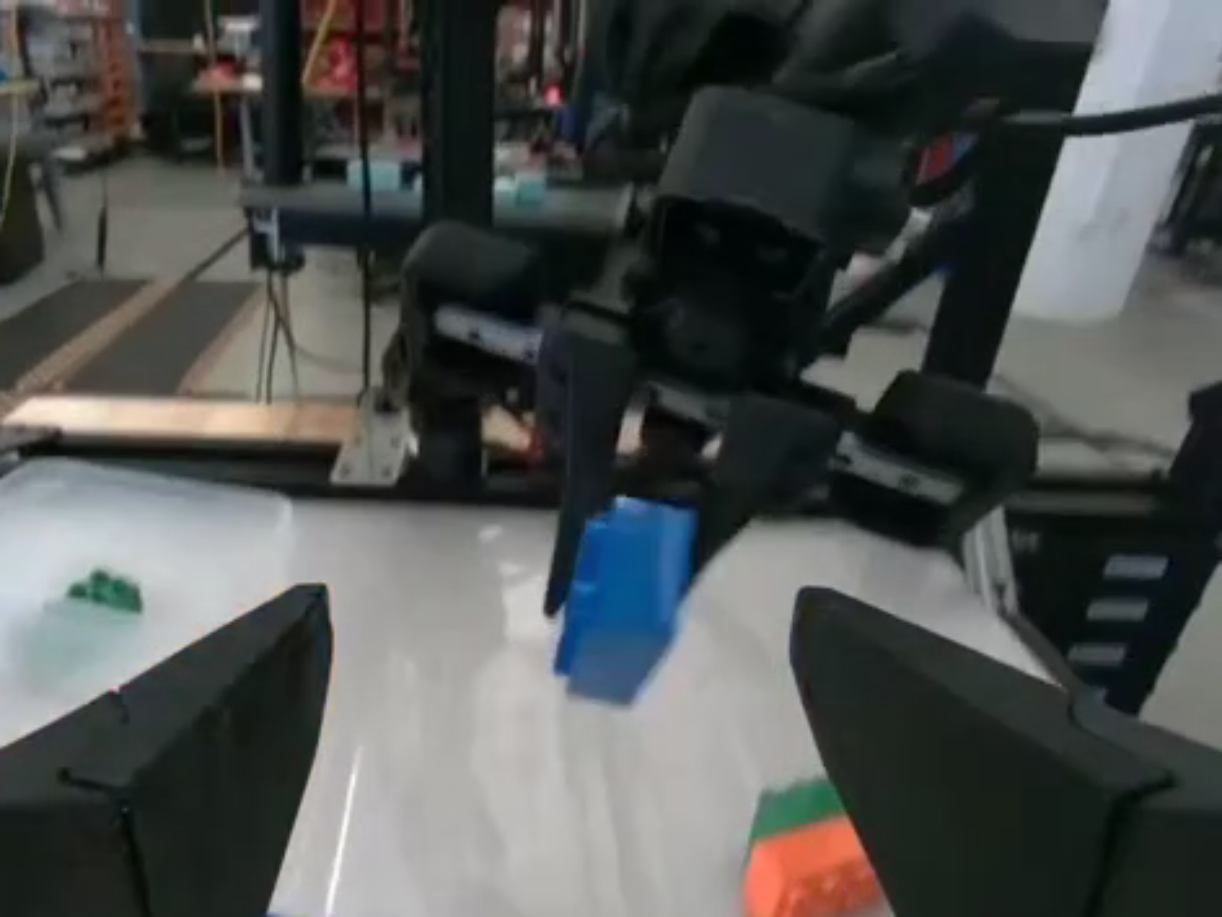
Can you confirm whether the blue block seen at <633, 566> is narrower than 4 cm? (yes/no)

Yes.

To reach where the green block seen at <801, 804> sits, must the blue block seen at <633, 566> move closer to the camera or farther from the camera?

farther

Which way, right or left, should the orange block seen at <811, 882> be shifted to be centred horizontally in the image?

left

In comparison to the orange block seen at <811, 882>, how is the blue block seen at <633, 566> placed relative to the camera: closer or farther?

closer

